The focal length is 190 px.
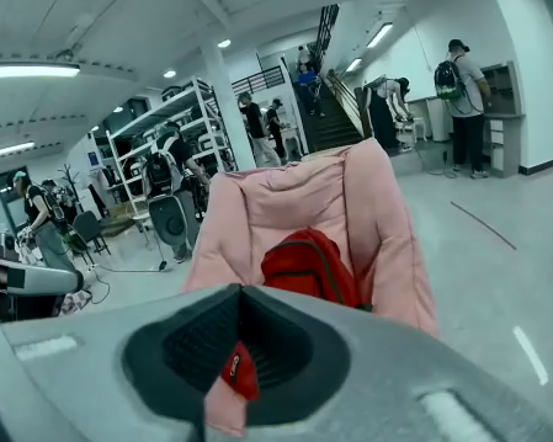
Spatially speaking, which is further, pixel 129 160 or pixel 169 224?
pixel 129 160

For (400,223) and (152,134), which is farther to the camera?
(152,134)

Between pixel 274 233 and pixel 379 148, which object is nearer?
pixel 379 148

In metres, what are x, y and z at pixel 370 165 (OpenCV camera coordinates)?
(0.282, -0.156, 0.528)

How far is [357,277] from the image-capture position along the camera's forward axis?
55.0 centimetres

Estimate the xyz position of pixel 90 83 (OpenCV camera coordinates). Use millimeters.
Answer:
(-2864, -2155, 1520)

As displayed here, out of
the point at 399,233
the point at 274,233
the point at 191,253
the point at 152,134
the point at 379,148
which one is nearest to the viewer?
the point at 399,233

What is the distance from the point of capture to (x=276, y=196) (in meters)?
0.65

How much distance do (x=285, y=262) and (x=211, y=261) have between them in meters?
0.24

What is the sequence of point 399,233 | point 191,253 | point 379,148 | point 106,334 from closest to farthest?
1. point 106,334
2. point 399,233
3. point 379,148
4. point 191,253

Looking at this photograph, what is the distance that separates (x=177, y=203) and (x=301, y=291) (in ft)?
4.33

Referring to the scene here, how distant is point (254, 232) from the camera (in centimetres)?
69.8

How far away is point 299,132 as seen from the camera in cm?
414.4

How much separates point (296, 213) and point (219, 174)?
35.3 centimetres

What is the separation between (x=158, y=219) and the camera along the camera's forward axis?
1.42m

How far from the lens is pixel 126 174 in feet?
8.16

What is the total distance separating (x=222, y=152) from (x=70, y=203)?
3109 millimetres

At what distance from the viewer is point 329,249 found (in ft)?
1.43

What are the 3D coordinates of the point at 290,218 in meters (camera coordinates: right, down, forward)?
(0.047, -0.008, 0.659)

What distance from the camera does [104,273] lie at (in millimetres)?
1775

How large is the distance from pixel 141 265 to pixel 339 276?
2.33 meters

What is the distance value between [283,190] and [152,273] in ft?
6.03

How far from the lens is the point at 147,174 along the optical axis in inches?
52.91
